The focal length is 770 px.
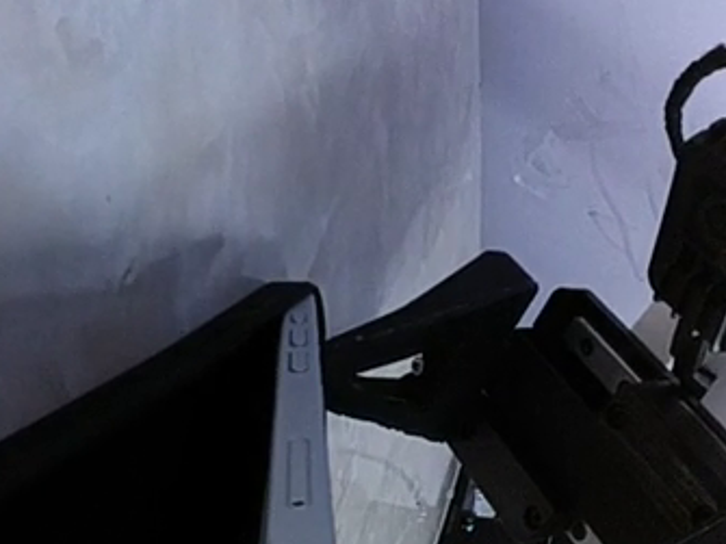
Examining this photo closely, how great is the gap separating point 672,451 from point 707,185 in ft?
0.24

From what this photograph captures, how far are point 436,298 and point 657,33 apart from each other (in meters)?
0.48

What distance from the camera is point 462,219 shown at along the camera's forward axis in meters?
0.51

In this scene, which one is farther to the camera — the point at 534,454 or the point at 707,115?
the point at 707,115

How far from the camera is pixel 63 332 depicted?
0.356 ft

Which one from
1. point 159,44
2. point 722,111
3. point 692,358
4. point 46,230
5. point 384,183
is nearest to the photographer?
point 46,230

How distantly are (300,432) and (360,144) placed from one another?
0.16 meters

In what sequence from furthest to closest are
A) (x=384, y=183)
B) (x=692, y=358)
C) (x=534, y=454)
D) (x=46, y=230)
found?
(x=384, y=183), (x=534, y=454), (x=692, y=358), (x=46, y=230)

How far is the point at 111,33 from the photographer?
0.371 feet

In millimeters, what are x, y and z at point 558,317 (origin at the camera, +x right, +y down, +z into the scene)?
(63, 15, 242)

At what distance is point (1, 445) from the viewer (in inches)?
3.73

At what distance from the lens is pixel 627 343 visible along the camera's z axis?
0.23 meters

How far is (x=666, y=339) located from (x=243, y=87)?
144mm

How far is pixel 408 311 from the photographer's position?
0.22m

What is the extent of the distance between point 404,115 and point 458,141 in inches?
6.25

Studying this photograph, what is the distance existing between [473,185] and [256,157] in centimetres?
40.3

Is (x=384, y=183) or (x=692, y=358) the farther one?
(x=384, y=183)

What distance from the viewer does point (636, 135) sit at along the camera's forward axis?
632 millimetres

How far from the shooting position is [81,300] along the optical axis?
11.2cm

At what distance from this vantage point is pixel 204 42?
5.66 inches

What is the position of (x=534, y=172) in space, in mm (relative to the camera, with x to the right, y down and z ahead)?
(154, -87, 670)

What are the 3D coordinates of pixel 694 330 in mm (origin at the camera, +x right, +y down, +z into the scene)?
(85, 16, 185)

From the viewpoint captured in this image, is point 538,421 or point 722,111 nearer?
point 538,421
